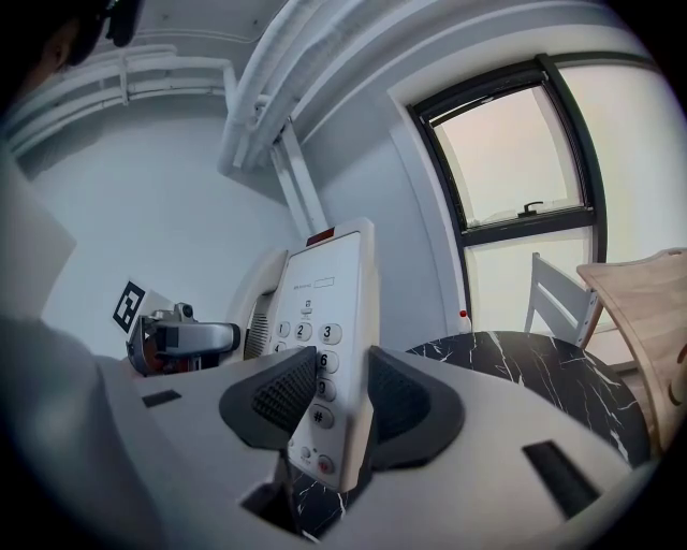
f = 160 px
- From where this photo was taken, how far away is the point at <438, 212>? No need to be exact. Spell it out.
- seven hundred eleven millimetres
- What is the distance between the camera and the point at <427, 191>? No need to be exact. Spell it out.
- seven hundred five millimetres
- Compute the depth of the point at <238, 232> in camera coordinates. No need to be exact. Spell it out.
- one thousand eighty-five millimetres
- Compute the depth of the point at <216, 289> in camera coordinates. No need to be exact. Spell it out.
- nine hundred thirty millimetres
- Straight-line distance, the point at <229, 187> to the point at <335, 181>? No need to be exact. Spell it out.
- eight hundred sixty-one millimetres
